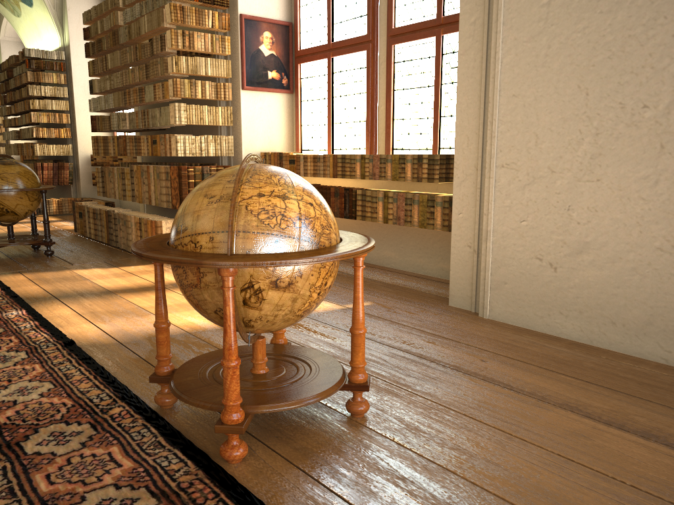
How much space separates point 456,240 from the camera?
5.48 m

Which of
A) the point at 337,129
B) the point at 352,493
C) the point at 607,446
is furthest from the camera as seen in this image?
the point at 337,129

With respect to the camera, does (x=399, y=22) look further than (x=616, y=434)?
Yes

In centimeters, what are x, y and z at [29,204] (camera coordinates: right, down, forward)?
(-429, -84, 815)

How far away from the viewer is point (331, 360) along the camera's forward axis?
135 inches

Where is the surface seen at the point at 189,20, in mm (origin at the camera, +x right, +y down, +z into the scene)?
(-1907, -3145, 7533)

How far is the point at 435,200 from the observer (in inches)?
235

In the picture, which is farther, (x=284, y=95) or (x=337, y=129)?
(x=284, y=95)

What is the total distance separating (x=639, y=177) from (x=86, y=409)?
12.7 ft

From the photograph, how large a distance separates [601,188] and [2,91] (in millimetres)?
16267

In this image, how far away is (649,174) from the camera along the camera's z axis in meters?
4.00

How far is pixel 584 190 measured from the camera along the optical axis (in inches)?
172

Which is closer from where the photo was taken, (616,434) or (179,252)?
(179,252)

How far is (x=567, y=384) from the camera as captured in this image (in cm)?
370

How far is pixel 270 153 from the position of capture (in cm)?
821

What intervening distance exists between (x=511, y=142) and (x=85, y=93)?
40.9 ft

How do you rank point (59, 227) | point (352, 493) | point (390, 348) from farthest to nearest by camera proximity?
point (59, 227) > point (390, 348) > point (352, 493)

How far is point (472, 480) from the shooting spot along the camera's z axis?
261cm

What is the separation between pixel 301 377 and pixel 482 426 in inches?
39.7

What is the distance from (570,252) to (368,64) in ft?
13.0

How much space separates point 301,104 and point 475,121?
3.98m

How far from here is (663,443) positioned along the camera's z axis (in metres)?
2.95

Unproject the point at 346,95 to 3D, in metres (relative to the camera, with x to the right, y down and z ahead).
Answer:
(0.13, -2.25, 7.77)
